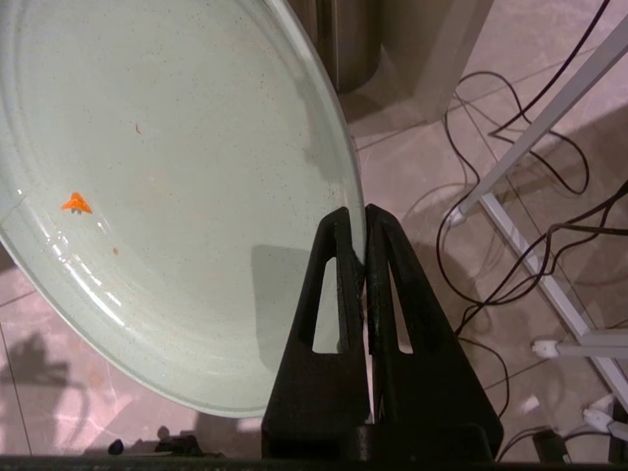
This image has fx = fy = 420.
Operator: what depth is point (485, 70) at
A: 1041 millimeters
B: 670 millimeters
Robot: A
Operator: camera distance: point (496, 40) less than point (450, 299)?
A: No
B: Yes
Robot: A
Operator: In this picture, how far from the camera is point (445, 182)?
A: 1937 millimeters
B: 976 millimeters
C: 492 millimeters
D: 3842 millimeters
Robot: B
Operator: Guess how far point (400, 31) is from the lens.
A: 934 millimeters
B: 1708 millimeters
Robot: A
Operator: Is it the case that point (482, 100) lies farther from the camera than point (494, 207)?
A: Yes
B: No
Robot: A
Operator: What's the spatial distance between point (400, 31) and point (450, 299)?
A: 601 millimeters
B: 316 millimeters
Robot: A
